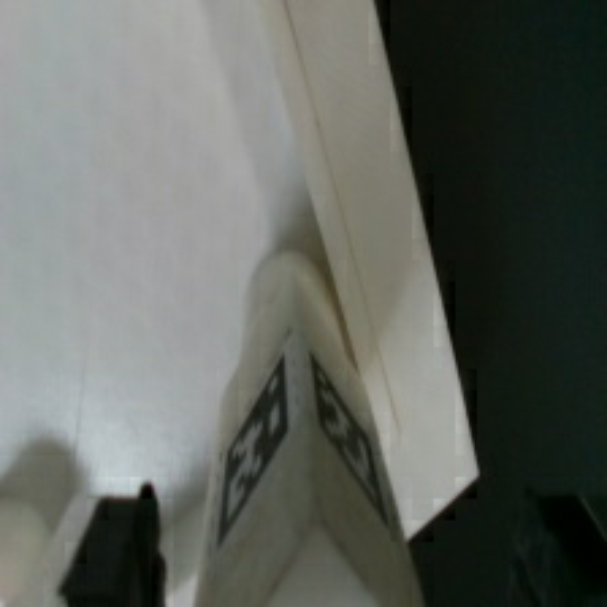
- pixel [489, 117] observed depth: 0.15 m
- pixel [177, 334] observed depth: 0.15 m
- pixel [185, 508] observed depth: 0.16 m
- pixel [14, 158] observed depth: 0.13 m
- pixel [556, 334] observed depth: 0.16 m
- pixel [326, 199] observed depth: 0.12 m
